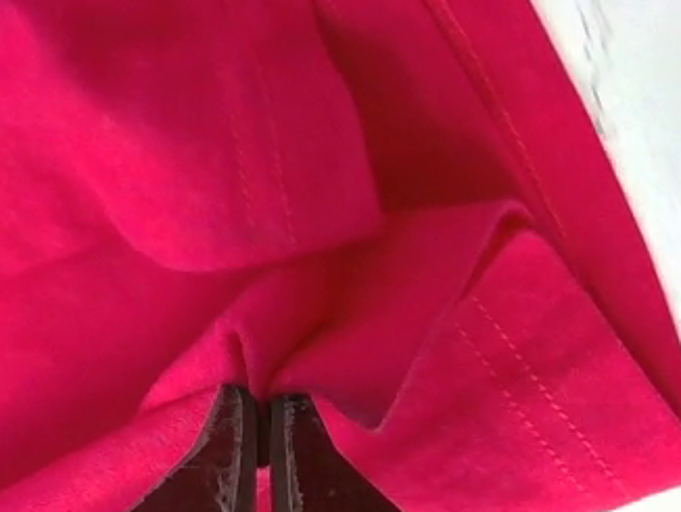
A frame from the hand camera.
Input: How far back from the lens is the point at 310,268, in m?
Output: About 0.158 meters.
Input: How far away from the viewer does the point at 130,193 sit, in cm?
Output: Around 16.6 centimeters.
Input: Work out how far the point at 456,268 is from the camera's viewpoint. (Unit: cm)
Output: The camera is 15.0 centimeters from the point at 456,268.
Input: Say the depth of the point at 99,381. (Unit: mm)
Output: The camera is 189 millimeters from the point at 99,381.
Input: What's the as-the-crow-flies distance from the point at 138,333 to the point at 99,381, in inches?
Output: About 0.7 inches.
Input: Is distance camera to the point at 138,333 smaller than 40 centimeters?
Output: yes
